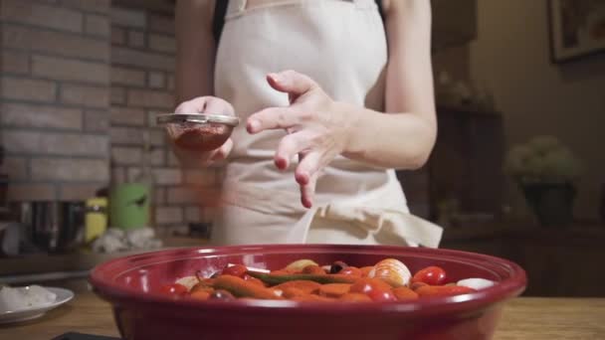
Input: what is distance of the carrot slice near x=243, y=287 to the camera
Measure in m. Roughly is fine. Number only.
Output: 0.8
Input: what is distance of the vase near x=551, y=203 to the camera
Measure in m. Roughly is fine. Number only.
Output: 2.3
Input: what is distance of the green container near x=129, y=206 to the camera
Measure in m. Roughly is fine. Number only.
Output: 2.2
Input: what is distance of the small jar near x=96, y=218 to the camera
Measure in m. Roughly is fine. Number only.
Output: 2.0
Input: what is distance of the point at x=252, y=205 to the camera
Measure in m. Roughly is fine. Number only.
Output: 1.2
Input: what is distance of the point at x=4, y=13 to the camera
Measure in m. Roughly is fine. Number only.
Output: 2.0
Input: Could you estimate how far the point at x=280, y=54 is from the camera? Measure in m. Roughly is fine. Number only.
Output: 1.2
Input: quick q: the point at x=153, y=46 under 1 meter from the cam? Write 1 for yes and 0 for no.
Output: 0
